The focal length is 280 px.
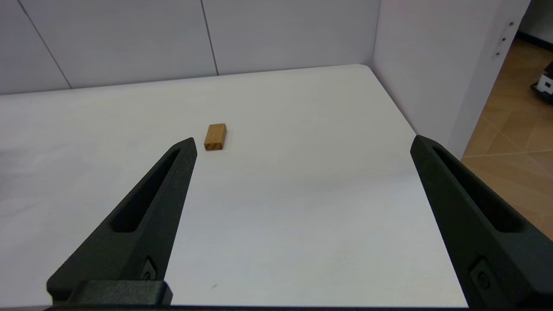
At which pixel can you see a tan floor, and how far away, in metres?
[510, 143], 1.457 metres

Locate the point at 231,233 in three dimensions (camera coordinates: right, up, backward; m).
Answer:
(-0.053, -0.088, -0.325)

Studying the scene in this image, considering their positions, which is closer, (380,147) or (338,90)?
(380,147)

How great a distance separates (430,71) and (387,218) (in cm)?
23.1

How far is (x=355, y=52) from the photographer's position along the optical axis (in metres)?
0.66

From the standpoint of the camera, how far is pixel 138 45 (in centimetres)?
63.7

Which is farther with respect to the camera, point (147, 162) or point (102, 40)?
point (102, 40)

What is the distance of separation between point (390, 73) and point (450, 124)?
0.24 meters

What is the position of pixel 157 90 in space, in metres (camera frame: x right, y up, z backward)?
(-0.284, 0.161, -0.664)

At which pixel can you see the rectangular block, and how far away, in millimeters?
(215,136), 461 millimeters

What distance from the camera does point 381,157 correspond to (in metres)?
0.41

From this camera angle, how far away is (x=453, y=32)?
337 millimetres

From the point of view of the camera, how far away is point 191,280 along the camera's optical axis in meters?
0.28

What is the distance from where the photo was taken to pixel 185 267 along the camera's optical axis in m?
0.29

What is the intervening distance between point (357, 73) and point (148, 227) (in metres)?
0.65

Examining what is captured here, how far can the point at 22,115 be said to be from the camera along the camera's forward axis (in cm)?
62.6

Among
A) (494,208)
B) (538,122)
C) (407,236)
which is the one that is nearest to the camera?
(494,208)

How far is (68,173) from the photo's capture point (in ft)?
1.45

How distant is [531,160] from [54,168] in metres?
1.84
